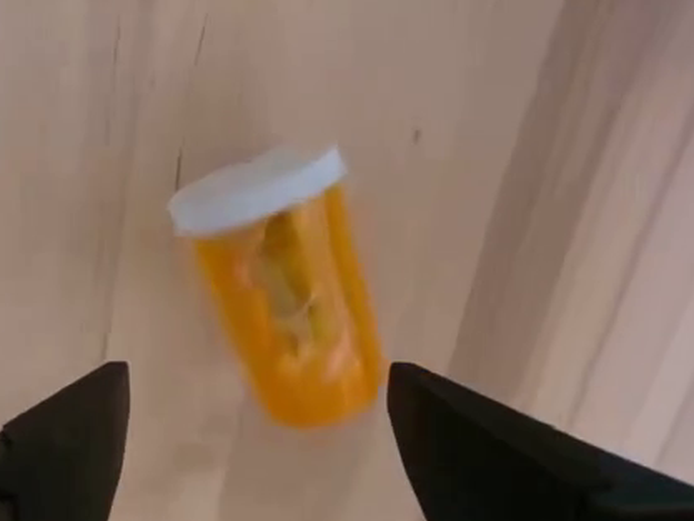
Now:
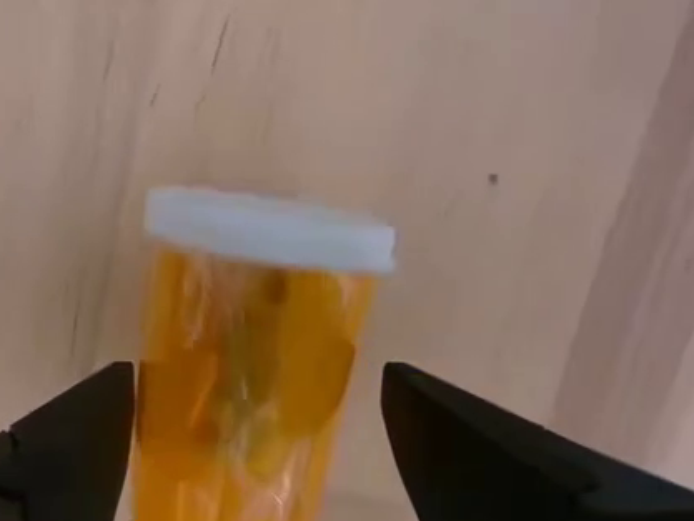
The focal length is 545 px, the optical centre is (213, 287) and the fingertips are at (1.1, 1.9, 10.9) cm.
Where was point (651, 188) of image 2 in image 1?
[538, 135]
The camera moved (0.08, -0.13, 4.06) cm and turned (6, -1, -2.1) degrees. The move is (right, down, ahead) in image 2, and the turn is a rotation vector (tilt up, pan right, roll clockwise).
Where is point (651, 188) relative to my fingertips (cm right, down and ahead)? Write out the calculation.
Same point in image 1: (538, 135)
Lens distortion: small
With the camera's turn undone = (538, 135) rotated by (-6, 1, 2.1) degrees = (548, 206)
Parallax in x = 548 - 651 = -103 px
Pixels from centre = 548 - 213 = 335 px
Depth = (focal length * move right - pixels from centre * move ahead) / parallax = (545 * 0.08 - 335 * 4.06) / (-103) = (43.6 - 1360.1) / (-103) = -1316.5 / (-103) = 12.8 cm
Right of the camera: about 10.5 cm
Down from the camera: about -2.4 cm
Offset = (right, down, depth) - fingertips = (10.5, -2.4, 12.8) - (1.1, 1.9, 10.9) = (9.4, -4.3, 1.9) cm
Between the fingers? no
